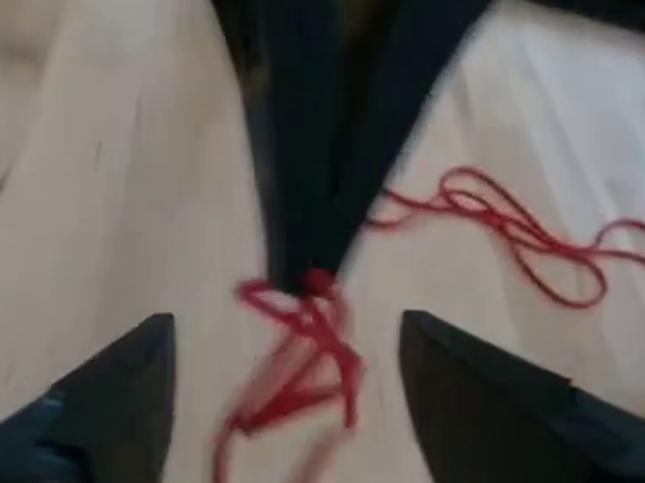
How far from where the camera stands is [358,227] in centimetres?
10.1

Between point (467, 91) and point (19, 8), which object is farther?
point (467, 91)

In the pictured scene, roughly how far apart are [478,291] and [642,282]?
0.355 feet

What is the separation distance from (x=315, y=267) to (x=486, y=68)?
362mm

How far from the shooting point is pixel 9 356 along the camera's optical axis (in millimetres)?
191

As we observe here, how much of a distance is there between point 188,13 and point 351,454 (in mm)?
260

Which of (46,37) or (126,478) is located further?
(46,37)

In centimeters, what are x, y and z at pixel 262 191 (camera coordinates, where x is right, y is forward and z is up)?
(-1.1, 10.4, 0.9)

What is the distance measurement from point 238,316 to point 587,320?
7.05 inches

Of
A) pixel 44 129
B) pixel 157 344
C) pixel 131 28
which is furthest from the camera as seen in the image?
pixel 131 28

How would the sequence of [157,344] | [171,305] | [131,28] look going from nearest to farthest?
[157,344], [171,305], [131,28]

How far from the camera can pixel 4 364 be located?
189mm

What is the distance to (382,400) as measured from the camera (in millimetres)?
241

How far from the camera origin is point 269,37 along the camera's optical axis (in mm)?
91

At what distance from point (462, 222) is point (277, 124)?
0.787 feet

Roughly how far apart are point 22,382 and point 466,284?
0.203 m

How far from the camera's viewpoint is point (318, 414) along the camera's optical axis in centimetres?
22.7

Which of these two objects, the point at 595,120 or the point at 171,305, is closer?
the point at 171,305

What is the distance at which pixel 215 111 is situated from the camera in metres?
0.301

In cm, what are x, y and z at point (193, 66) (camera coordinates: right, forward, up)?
(-7.1, 31.5, 9.6)

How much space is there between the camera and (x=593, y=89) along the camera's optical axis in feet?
1.501

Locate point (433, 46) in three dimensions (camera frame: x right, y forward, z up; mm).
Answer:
(17, 98, 31)

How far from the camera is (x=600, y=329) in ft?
1.027
